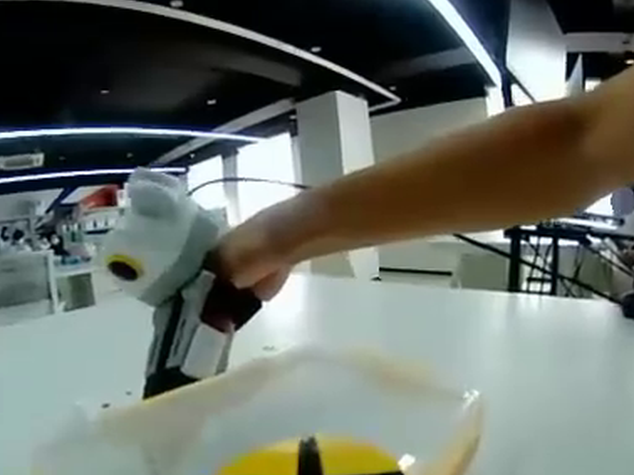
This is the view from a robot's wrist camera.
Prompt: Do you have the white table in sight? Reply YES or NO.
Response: YES

